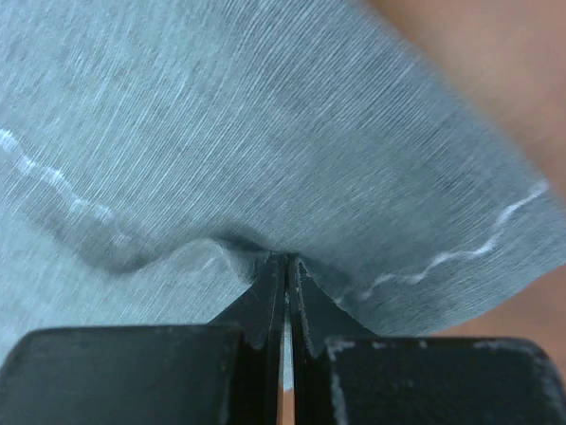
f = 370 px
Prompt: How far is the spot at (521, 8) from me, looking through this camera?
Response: 10.1 centimetres.

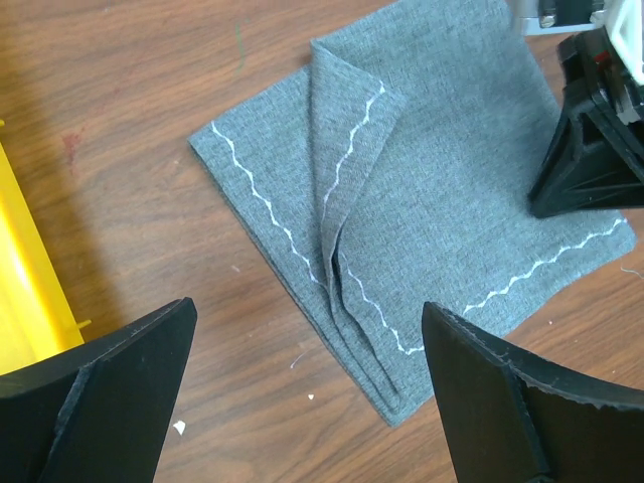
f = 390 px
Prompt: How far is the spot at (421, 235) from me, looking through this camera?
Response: 29.0 centimetres.

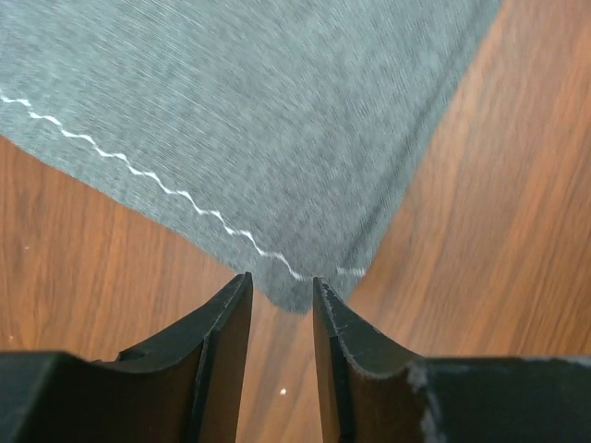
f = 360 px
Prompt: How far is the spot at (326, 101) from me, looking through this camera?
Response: 17.7 centimetres.

